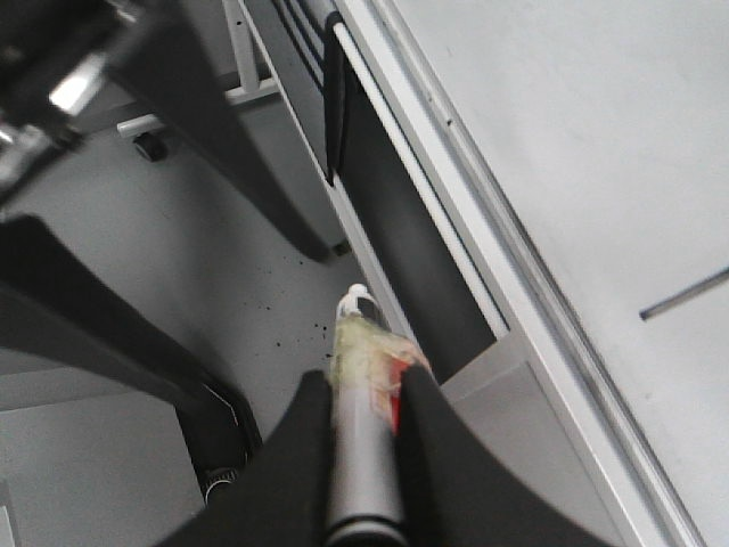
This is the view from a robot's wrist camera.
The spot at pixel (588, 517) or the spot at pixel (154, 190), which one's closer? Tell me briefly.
The nearer one is the spot at pixel (588, 517).
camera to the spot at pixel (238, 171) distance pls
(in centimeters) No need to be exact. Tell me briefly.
I'd say 14 centimetres.
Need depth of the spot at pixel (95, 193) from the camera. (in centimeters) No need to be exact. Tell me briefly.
That's 125 centimetres.
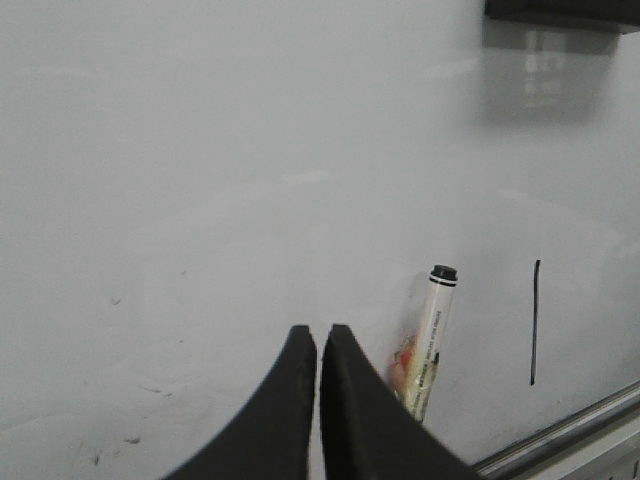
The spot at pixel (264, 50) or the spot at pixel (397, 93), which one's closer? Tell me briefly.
The nearer one is the spot at pixel (264, 50).
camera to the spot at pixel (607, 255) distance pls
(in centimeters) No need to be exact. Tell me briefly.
I'd say 38 centimetres.
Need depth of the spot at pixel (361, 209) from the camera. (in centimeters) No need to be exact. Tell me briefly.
That's 27 centimetres.
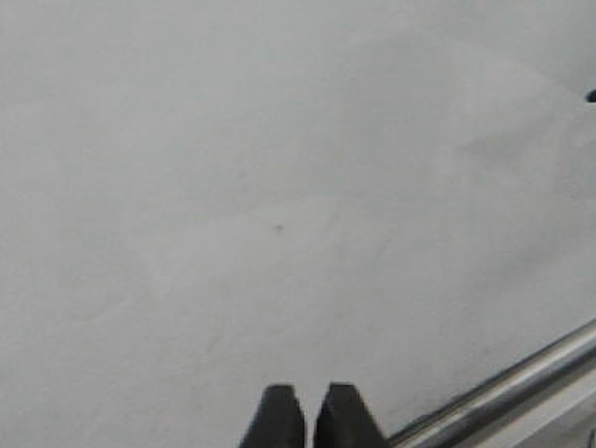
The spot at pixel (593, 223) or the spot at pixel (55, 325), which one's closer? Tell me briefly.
The nearer one is the spot at pixel (55, 325).
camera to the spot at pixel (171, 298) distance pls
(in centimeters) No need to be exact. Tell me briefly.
I'd say 26 centimetres.
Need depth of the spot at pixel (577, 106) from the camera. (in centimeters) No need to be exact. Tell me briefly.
That's 36 centimetres.
